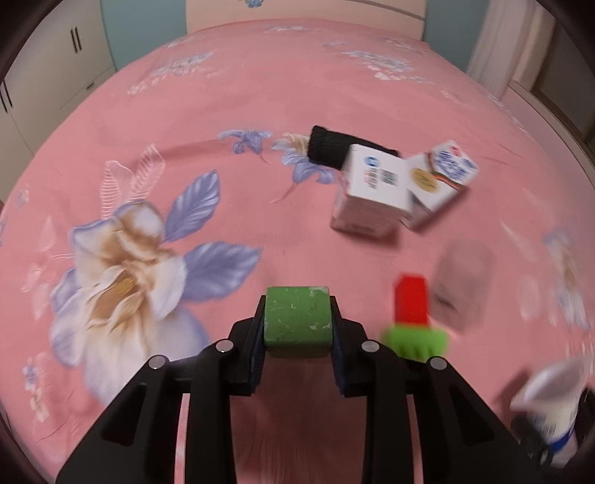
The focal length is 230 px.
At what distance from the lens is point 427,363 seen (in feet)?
0.214

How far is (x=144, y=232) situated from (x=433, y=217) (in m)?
0.270

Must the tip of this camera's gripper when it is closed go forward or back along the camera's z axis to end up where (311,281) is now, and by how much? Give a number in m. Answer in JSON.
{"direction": "forward", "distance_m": 0.028}

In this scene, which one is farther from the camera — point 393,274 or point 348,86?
point 348,86

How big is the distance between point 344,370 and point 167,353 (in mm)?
119

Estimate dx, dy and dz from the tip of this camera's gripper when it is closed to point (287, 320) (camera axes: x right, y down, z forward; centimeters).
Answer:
(-0.5, -0.4, -3.6)

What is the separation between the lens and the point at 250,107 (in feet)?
0.863

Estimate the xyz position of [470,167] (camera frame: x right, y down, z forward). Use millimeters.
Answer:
(184, -86, 183)

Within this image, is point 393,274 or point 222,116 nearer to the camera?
point 393,274

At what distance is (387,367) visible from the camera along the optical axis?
0.212ft

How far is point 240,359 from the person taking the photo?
0.239ft

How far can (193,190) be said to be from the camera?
0.614ft

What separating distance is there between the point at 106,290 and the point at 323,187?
214 mm

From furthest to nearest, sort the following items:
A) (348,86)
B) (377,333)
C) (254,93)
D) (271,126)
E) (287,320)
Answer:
(348,86) → (254,93) → (271,126) → (377,333) → (287,320)

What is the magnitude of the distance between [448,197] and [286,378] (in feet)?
0.619

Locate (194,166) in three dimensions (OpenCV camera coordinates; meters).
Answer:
(-0.105, -0.081, 0.200)

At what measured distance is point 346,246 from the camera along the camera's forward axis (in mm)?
175

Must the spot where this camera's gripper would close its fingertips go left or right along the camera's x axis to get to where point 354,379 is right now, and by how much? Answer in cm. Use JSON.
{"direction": "right", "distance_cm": 1.8}

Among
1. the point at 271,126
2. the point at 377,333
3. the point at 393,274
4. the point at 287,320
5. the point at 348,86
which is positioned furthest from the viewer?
the point at 348,86

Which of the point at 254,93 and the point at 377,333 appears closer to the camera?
the point at 377,333

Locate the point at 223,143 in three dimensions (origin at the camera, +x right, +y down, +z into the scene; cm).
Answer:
(-7.9, -10.8, 20.9)

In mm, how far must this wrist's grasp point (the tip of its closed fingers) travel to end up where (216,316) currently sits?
55

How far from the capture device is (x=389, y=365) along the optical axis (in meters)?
0.066

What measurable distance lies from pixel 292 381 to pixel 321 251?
9.4 centimetres

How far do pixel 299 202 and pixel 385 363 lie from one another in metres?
0.147

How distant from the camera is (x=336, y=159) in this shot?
19.1 cm

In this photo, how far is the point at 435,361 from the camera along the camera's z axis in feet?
0.211
